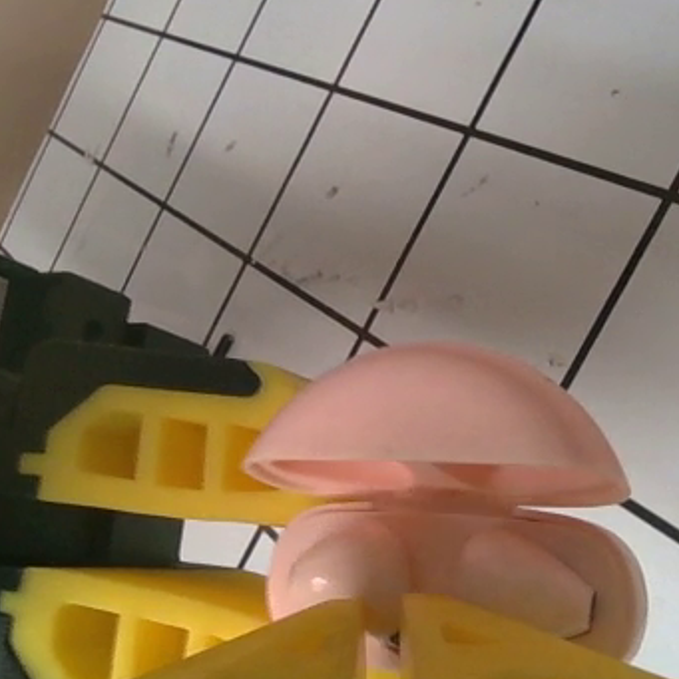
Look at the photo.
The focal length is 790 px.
What's the approach-axis offset to the raised lid from the fingertips in centimeters? Use a full sentence.
The raised lid lies ahead of the gripper tips, along the gripper axis, by 0.8 centimetres.
What is the two-direction offset between the gripper axis and the raised lid in centimeters? Use a full sentence.
To aim the arm at the raised lid, jog it 0.6 centimetres right and 2.4 centimetres up.
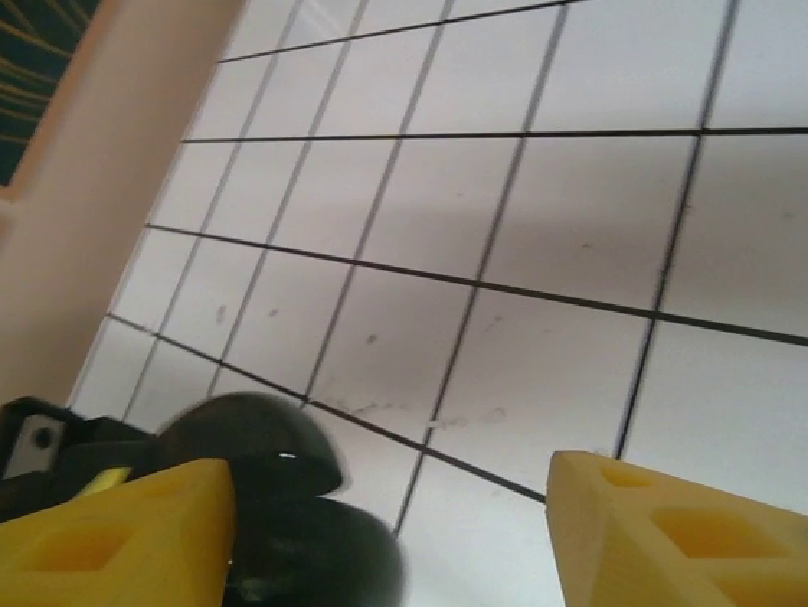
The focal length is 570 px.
What is the two-direction offset between the gripper axis and the case near (306, 552) in centimeters? Use a full sentence.
To aim the arm at the case near (306, 552), jog it 1.3 centimetres left and 0.7 centimetres down.
